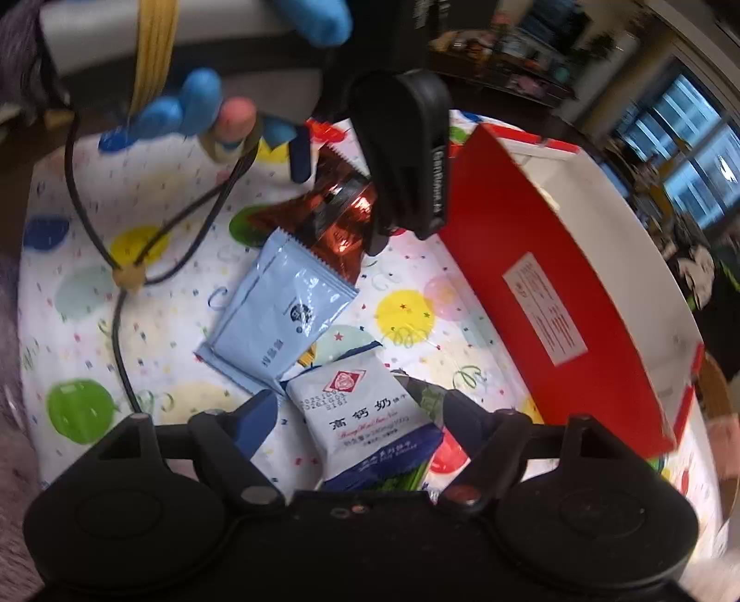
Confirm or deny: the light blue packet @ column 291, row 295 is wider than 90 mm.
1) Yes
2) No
2

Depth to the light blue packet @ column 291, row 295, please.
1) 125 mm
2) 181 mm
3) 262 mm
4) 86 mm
2

